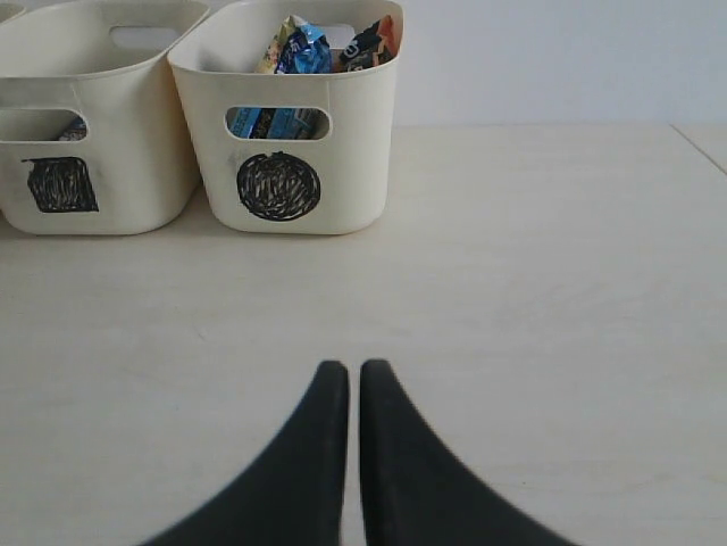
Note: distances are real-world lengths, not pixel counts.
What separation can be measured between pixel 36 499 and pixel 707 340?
1.339 ft

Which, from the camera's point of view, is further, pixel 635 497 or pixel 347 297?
pixel 347 297

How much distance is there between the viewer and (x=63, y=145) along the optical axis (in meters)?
0.422

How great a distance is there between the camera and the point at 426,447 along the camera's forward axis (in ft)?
0.270

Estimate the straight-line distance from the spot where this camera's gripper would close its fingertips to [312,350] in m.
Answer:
0.254

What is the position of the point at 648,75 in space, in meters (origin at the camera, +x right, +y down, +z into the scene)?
(0.322, -0.196, 0.635)

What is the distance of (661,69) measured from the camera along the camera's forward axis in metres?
0.631

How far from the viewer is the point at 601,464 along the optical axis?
0.300m

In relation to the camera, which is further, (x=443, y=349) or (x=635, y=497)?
(x=443, y=349)

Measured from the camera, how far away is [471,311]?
1.312 ft

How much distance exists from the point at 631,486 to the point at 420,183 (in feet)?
1.102

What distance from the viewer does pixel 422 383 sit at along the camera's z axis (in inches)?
13.62

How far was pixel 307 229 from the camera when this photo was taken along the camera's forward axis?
47.3 cm

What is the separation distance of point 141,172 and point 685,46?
1.892ft

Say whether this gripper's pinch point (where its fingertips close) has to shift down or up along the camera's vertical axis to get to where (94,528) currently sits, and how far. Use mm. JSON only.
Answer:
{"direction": "down", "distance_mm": 103}

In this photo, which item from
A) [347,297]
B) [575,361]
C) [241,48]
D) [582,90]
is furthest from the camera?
[582,90]

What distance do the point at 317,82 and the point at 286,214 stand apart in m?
0.120

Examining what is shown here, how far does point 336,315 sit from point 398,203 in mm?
166

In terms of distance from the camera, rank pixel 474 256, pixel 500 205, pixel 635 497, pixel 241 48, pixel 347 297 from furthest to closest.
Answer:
pixel 241 48 > pixel 500 205 > pixel 474 256 > pixel 347 297 > pixel 635 497

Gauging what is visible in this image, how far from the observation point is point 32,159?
43.0 cm

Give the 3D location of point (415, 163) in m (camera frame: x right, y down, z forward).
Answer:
(0.057, -0.092, 0.595)

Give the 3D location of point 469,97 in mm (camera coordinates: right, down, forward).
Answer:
(125, -177, 651)

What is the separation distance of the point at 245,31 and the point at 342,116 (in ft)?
0.782

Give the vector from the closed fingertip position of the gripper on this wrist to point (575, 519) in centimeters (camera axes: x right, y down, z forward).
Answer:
(10.5, 9.9, 15.5)

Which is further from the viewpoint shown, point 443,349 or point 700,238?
point 700,238

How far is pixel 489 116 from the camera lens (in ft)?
2.182

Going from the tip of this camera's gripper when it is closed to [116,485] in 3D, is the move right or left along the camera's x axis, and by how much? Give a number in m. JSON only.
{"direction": "left", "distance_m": 0.127}
